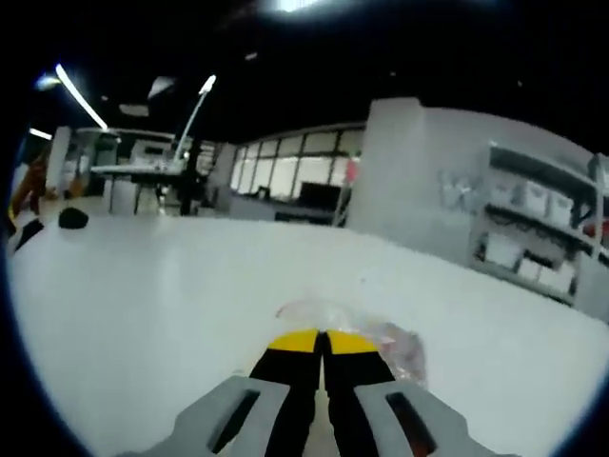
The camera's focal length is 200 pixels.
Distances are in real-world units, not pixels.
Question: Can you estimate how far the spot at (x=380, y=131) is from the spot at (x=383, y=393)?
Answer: 3.01 meters

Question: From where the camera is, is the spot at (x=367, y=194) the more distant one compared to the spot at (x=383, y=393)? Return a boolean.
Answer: true

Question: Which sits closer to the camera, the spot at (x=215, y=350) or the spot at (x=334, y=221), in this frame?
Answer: the spot at (x=215, y=350)

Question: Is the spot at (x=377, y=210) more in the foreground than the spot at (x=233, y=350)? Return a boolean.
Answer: false

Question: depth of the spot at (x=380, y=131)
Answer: 2.49 meters

